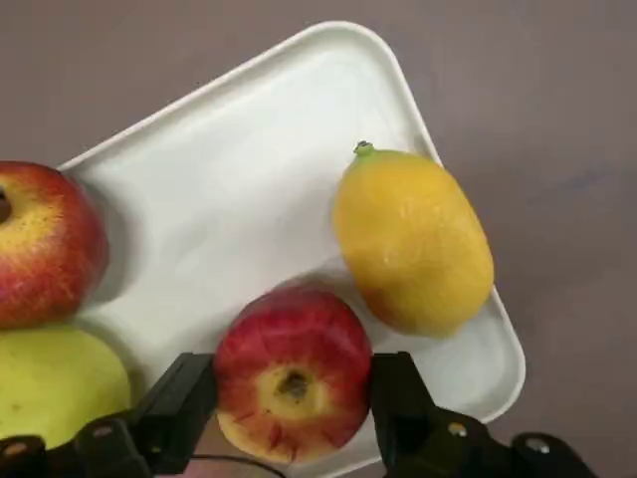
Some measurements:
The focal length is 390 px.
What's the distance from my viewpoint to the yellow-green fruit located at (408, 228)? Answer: about 143 mm
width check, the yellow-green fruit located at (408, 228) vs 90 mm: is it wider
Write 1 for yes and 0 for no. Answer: 0
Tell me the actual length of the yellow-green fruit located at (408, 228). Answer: about 92 mm
